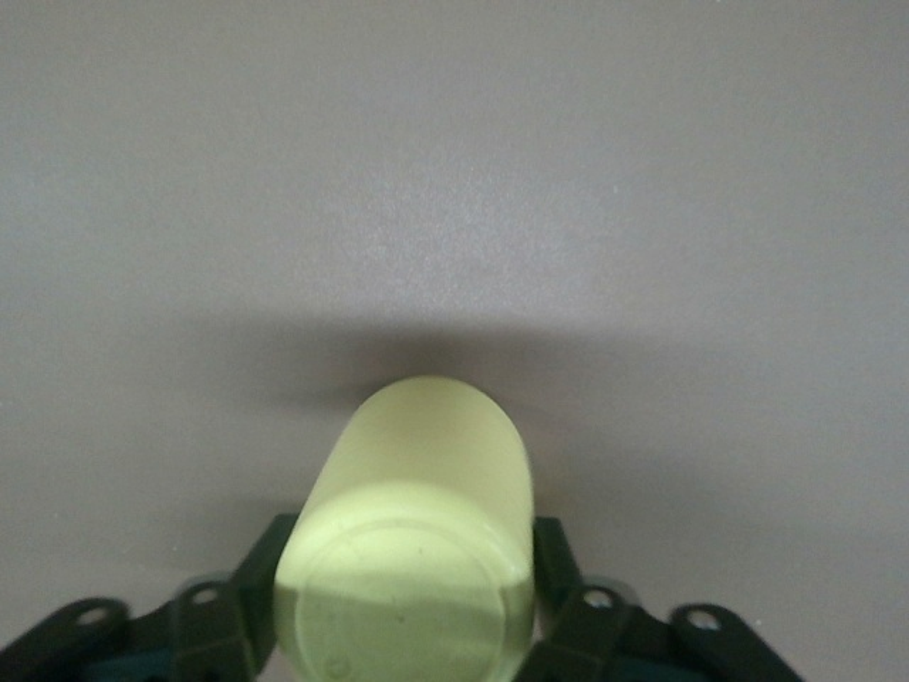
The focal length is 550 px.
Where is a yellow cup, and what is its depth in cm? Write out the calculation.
Pixel: (405, 574)
Opposite edges: (294, 529), (530, 529)
Apparent size = 530 - 294 = 236 px
Actual size: about 5.4 cm
Distance from the camera = focal length * actual size / apparent size = 550 * 5.4 / 236 = 12.6 cm
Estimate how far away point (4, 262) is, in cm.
19.2
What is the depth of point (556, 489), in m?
0.20
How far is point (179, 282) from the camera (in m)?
0.19
